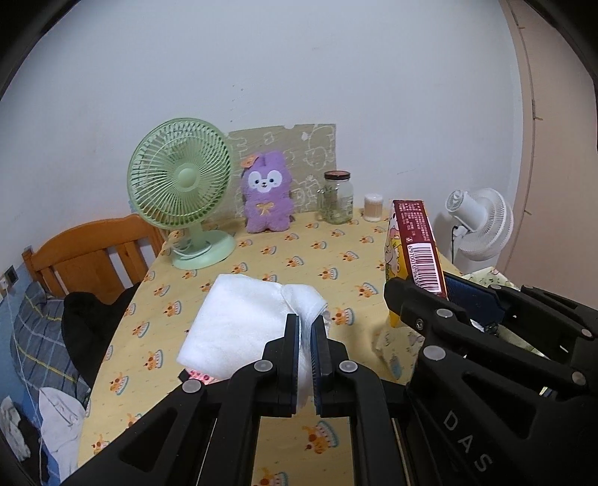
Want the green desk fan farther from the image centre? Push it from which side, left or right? Right
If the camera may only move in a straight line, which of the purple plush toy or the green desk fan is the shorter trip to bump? The green desk fan
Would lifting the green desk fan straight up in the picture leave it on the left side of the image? Yes
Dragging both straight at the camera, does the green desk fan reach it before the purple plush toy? Yes
